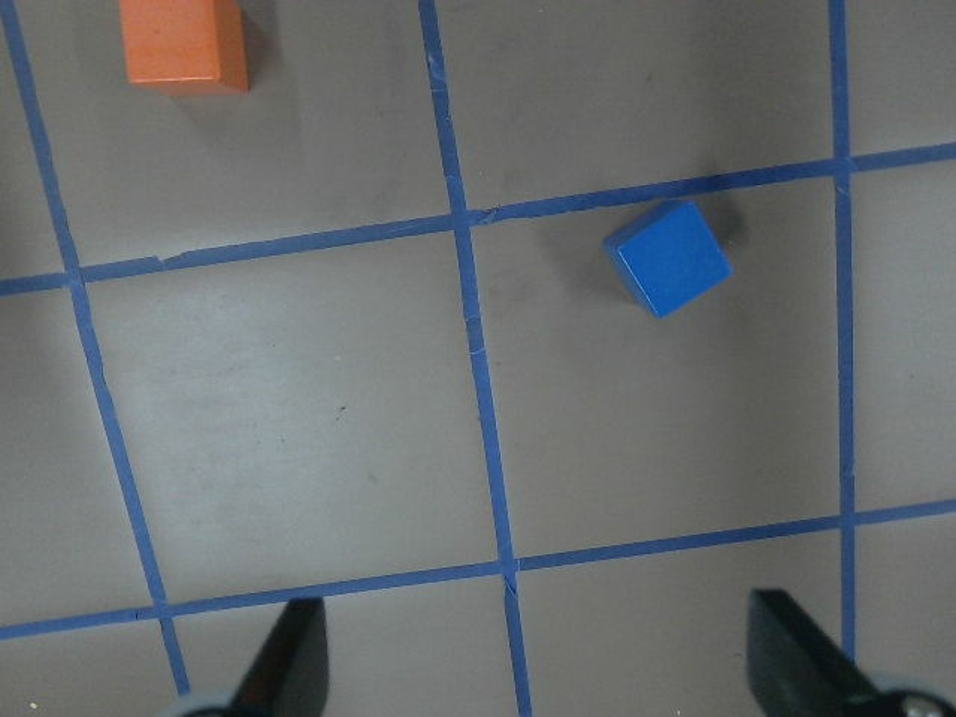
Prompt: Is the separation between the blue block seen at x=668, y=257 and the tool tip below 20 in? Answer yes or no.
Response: Yes.

